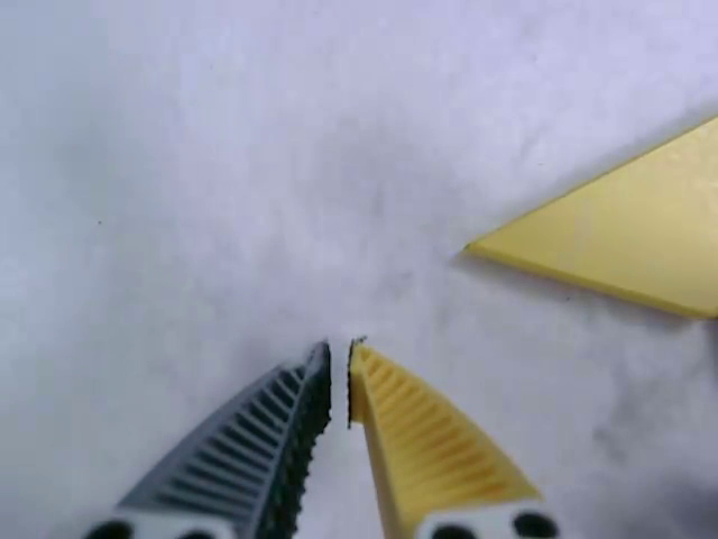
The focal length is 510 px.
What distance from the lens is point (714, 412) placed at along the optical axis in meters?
0.131

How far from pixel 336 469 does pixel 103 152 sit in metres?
0.110

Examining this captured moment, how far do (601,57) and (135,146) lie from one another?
0.134 meters

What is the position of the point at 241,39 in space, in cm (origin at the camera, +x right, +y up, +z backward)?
(-3.1, 6.5, -14.9)

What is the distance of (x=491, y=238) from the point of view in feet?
0.440

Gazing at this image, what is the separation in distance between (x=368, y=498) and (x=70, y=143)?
0.130 meters

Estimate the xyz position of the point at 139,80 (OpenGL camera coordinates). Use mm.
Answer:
(-61, 53, -150)

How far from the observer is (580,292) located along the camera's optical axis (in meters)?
0.135

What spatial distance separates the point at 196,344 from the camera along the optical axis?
0.460 ft

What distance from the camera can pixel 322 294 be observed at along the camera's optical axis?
139 millimetres

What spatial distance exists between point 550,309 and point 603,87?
63 millimetres

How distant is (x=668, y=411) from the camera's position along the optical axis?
13.1cm

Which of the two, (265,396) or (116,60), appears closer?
(265,396)

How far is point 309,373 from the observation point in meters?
0.118

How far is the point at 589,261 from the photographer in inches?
5.11

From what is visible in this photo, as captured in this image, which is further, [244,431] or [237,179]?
[237,179]

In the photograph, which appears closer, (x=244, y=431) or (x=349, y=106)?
(x=244, y=431)

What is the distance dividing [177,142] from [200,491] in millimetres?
98

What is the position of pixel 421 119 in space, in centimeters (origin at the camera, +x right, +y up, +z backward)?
(2.1, 4.0, -14.3)

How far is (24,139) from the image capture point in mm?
150

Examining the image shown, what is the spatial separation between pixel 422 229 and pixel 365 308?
0.087 ft
